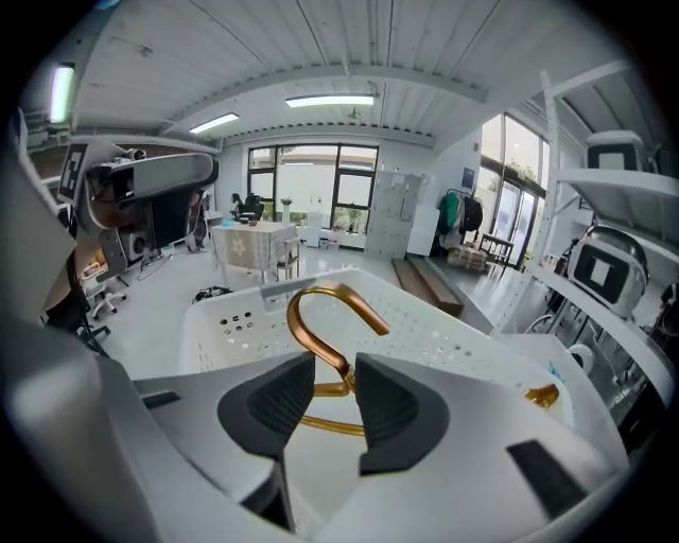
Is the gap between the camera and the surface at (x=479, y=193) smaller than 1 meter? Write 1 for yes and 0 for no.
0
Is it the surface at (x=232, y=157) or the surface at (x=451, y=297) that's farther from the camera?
The surface at (x=232, y=157)
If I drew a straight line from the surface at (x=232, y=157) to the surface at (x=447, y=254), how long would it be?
5.65 meters
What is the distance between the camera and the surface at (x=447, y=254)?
2.86 meters
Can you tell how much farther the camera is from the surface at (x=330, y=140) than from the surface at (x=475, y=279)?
0.98 meters
